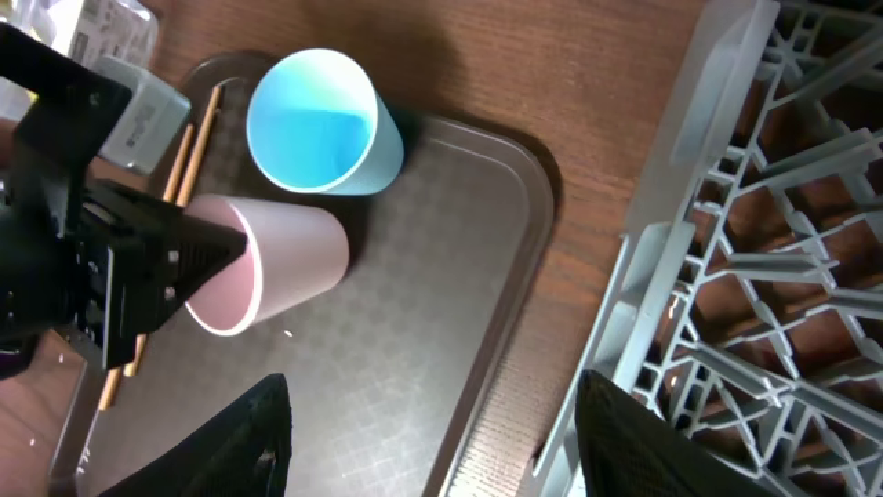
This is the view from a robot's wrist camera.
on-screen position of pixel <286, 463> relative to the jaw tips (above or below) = below
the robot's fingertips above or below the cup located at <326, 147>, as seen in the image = below
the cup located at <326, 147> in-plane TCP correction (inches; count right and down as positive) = [-3.0, -0.3]
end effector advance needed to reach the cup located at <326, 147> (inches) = 8.9
